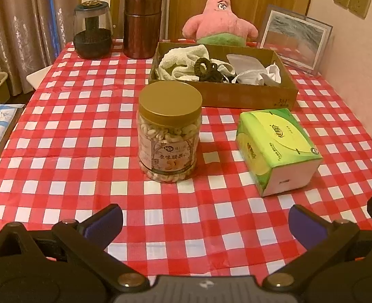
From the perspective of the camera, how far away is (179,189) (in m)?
0.41

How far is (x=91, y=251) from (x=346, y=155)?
21.76 inches

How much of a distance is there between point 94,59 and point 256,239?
66.3 centimetres

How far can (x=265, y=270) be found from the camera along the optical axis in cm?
31.4

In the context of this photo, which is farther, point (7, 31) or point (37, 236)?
point (7, 31)

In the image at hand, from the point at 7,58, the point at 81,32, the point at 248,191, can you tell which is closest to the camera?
the point at 248,191

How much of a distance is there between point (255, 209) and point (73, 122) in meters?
0.40

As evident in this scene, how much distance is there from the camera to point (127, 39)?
27.23 inches

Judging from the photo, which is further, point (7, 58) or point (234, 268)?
point (7, 58)

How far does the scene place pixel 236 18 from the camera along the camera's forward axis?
0.69 metres

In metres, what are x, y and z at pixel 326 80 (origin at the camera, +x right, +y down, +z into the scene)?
(0.457, -0.232, 0.722)

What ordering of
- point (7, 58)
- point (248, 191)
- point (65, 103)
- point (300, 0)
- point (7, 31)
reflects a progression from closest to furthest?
point (248, 191), point (65, 103), point (300, 0), point (7, 31), point (7, 58)

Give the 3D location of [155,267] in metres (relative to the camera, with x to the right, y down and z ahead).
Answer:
(-0.043, 0.155, 0.317)

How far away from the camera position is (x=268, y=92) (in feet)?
1.76

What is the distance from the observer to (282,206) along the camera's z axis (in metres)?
0.39

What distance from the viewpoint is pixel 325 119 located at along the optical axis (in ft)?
1.85

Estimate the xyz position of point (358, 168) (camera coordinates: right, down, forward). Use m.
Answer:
(0.367, 0.038, 0.455)

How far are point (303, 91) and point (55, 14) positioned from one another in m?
1.65

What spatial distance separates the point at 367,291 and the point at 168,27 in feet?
2.95

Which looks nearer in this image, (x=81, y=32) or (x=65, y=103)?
(x=65, y=103)

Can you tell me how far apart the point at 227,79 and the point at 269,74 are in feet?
0.35

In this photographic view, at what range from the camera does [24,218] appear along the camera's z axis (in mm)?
343

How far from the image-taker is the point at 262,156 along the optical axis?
0.37m
